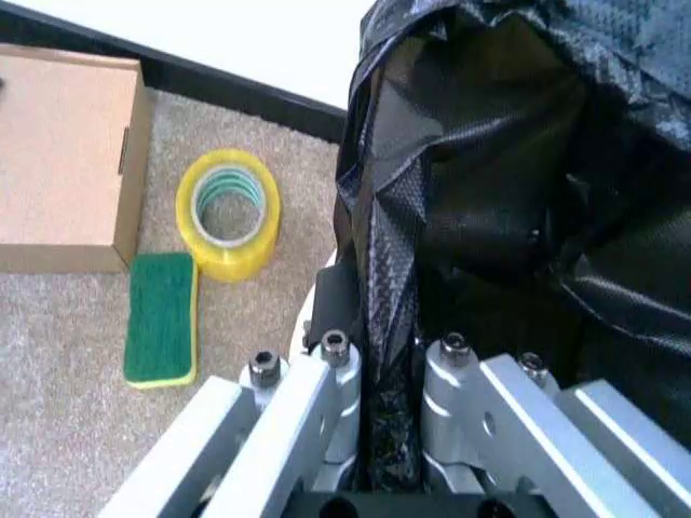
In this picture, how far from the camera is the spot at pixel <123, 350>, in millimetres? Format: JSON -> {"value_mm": 379}
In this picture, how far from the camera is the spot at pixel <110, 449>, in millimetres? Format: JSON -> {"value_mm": 348}
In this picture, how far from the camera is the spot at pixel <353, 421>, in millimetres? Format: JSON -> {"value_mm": 89}
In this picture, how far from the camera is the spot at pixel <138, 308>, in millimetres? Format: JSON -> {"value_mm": 374}
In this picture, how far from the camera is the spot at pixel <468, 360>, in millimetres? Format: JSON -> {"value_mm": 87}
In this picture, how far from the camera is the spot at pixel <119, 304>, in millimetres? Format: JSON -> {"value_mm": 392}
